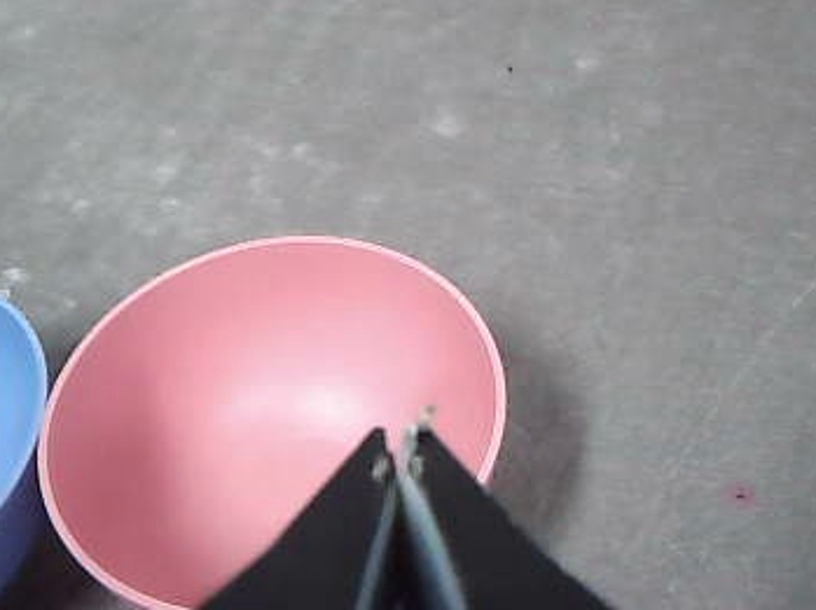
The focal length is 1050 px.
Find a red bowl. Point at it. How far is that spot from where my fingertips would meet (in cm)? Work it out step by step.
Where the fingertips would meet: at (408, 504), depth ≈ 12.3 cm
Red bowl: at (218, 396), depth ≈ 39.8 cm
Forward = object depth − fingertip depth = 39.8 − 12.3 = 27.5 cm
Right of the fingertips ≈ -7.0 cm
Down from the fingertips ≈ 2.5 cm
Total distance = √(forward² + right² + down²) = √(27.5² + (-7.0)² + 2.5²) = 28.5 cm
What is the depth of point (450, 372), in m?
0.36
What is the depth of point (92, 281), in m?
0.48
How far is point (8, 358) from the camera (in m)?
0.39
